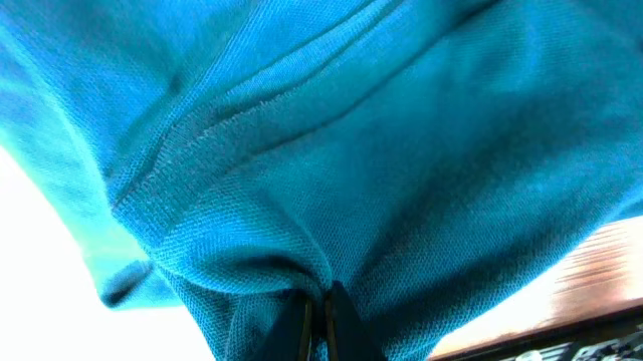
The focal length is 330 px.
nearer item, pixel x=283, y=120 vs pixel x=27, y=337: Pixel x=283, y=120.
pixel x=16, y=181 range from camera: 6.5 inches.
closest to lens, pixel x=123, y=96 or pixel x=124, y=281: Pixel x=123, y=96.
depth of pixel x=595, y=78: 7.5 inches.
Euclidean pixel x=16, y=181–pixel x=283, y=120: 5.7 inches.
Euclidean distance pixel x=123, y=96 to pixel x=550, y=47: 8.5 inches.
